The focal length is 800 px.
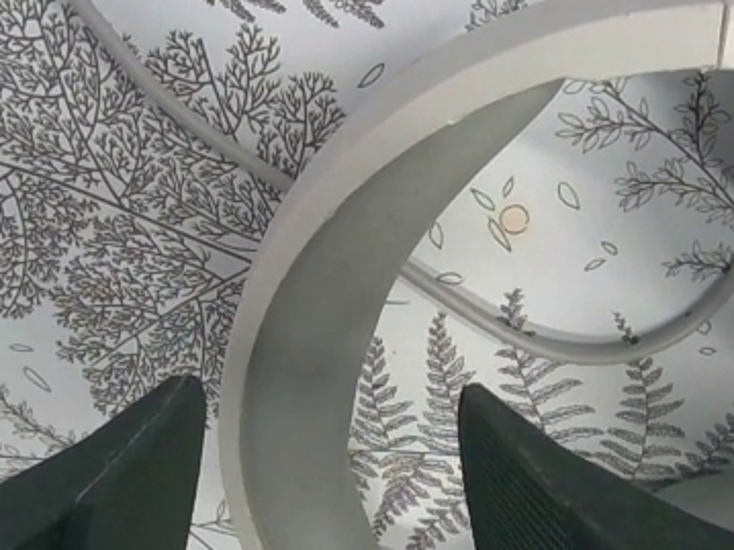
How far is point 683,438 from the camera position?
227 mm

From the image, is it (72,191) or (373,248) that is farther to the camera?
(72,191)

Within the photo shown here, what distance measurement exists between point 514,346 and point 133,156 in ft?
0.354

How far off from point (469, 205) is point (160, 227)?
76 mm

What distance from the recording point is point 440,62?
0.454 ft

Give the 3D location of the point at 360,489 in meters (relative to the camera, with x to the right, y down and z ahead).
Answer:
(-0.002, 0.061, 0.227)

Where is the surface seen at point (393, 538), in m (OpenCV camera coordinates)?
(0.008, 0.078, 0.234)

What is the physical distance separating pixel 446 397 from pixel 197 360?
0.068 metres

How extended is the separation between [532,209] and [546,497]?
0.119m

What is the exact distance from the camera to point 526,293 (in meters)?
0.208

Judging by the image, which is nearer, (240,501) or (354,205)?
(354,205)

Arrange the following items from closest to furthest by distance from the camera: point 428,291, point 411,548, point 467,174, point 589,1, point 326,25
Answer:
1. point 589,1
2. point 467,174
3. point 326,25
4. point 428,291
5. point 411,548

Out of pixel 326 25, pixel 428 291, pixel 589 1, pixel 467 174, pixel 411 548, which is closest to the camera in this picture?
pixel 589 1

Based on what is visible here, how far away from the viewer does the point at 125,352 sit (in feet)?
0.681

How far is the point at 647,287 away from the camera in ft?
0.686

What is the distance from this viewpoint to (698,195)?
20.1 centimetres

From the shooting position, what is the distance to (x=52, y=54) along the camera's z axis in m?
0.180

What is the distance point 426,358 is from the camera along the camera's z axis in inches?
8.39

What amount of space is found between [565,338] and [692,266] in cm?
3.6

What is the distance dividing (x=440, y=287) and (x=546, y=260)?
28mm

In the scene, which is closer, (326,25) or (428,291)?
(326,25)

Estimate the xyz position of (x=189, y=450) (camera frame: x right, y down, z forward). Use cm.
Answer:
(-3.1, 3.1, 13.8)

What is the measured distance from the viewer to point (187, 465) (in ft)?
0.444
